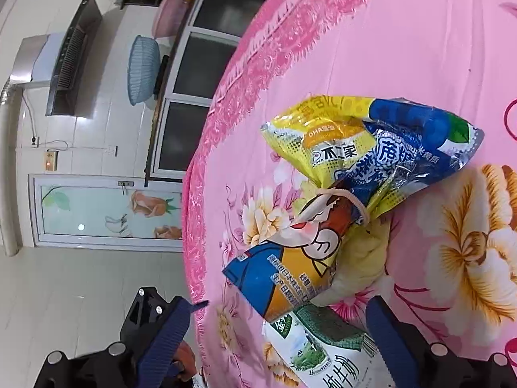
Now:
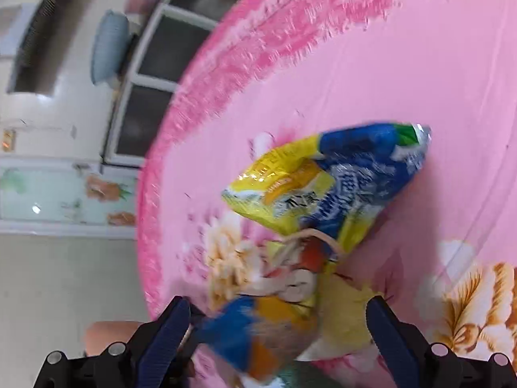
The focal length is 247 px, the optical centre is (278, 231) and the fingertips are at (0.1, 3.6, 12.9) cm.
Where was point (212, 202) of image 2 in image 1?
[249, 185]
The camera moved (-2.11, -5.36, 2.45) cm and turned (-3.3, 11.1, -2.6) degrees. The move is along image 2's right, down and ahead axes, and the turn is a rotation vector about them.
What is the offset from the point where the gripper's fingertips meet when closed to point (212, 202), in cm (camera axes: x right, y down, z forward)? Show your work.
In image 1: (249, 185)
Lens distortion: small
With the camera's turn undone = (249, 185) rotated by (3.3, -11.1, 2.6) degrees = (201, 165)
Shift in y = 165 − 202 = -37 px
Pixels from centre = 165 − 231 = -66 px
Depth = (focal length × move down − pixels from centre × move ahead) / shift = (247 × (-5.36) − (-66) × 2.45) / (-37) = (-1323.92 − (-161.7)) / (-37) = -1162.22 / (-37) = 31.4 cm
Right of the camera ≈ -8.6 cm
Down from the camera ≈ -3.7 cm
From the fingertips = (right, down, depth) − fingertips = (-8.6, -3.7, 31.4) − (0.1, 3.6, 12.9) = (-8.7, -7.3, 18.5) cm
Would the fingertips close on that exact spot? no
